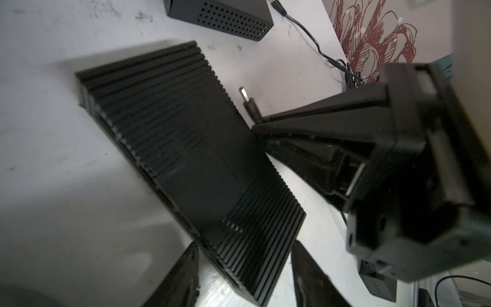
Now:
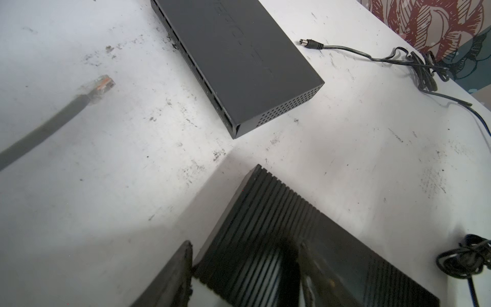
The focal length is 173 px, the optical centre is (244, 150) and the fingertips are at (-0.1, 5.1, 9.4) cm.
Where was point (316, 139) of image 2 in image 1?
[251, 72]
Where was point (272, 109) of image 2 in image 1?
[216, 4]
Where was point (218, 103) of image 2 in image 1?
out of view
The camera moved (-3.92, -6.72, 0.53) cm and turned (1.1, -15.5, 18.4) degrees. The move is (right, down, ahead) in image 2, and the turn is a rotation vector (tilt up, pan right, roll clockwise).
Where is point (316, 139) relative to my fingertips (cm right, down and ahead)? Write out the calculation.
Match in image 1: (251, 72)
Lens distortion: small
With the camera's turn undone = (251, 72) rotated by (-1.1, 15.5, -18.4) degrees = (273, 68)
Disparity in y = 68 - 139 = -71 px
Pixels from centre = 68 - 150 = -82 px
Depth = (focal length · move down - pixels from centre · move ahead) / disparity = (173 · (-6.72) - (-82) · 0.53) / (-71) = (-1162.56 - (-43.46)) / (-71) = -1119.1 / (-71) = 15.8 cm
Right of the camera = (x - centre x) · depth / focal length = (316 - 244) · 15.8 / 173 = 6.6 cm
Down from the camera = (y - centre y) · depth / focal length = (139 - 150) · 15.8 / 173 = -1.0 cm
From the fingertips = (right, down, depth) - fingertips = (6.6, -1.0, 15.8) - (-0.1, 5.1, 9.4) = (6.7, -6.1, 6.4) cm
Between the fingers? no
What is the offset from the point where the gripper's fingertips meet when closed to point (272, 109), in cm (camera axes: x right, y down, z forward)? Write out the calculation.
Match in image 1: (216, 4)
Lens distortion: small
With the camera's turn undone = (216, 4) rotated by (-1.1, 15.5, -18.4) degrees = (221, 23)
Disparity in y = 23 - 109 = -86 px
Pixels from centre = 23 - 150 = -127 px
Depth = (focal length · move down - pixels from centre · move ahead) / disparity = (173 · (-6.72) - (-127) · 0.53) / (-86) = (-1162.56 - (-67.31)) / (-86) = -1095.25 / (-86) = 12.7 cm
Right of the camera ≈ 2.0 cm
Down from the camera ≈ -2.8 cm
From the fingertips = (right, down, depth) - fingertips = (2.0, -2.8, 12.7) - (-0.1, 5.1, 9.4) = (2.1, -7.9, 3.3) cm
Between the fingers? no
